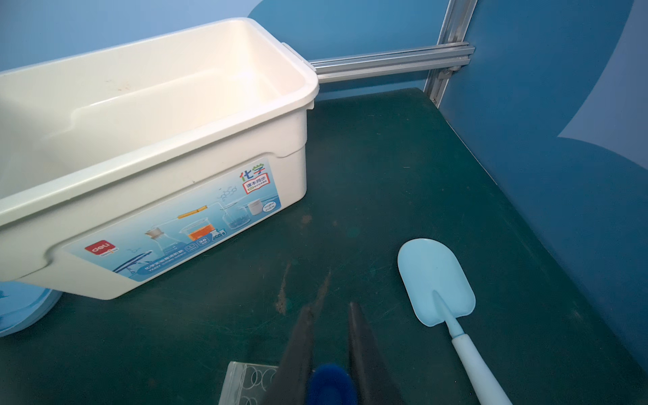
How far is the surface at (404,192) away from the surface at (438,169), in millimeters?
About 79 millimeters.
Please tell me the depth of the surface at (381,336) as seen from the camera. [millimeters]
About 239 millimeters.
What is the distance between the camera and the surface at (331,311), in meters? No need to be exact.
About 0.25 meters.
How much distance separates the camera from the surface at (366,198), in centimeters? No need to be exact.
About 35 centimeters.
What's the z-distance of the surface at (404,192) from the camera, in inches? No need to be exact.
About 14 inches.
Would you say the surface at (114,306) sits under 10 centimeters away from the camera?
No.
